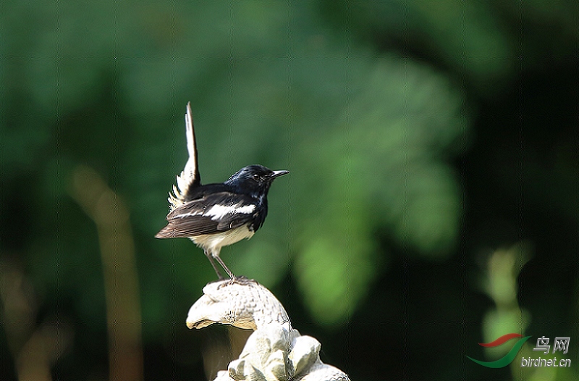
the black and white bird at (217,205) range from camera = 792mm.
